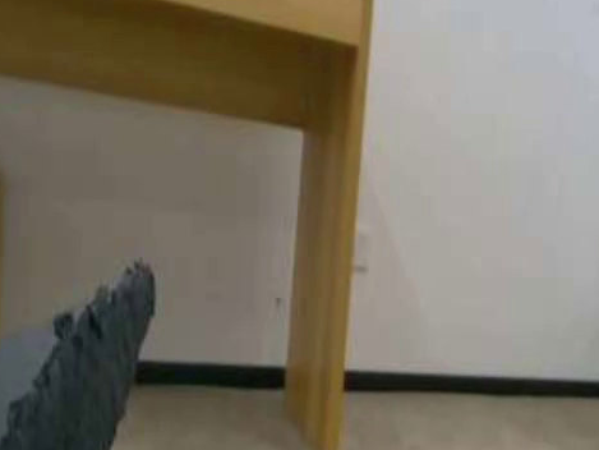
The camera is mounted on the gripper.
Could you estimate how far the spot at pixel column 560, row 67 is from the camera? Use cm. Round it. 195 cm
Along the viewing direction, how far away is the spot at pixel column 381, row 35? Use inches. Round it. 71 in
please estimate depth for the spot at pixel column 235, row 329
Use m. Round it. 1.75 m
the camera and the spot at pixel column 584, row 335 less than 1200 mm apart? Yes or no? no
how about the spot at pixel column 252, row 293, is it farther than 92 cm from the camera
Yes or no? yes
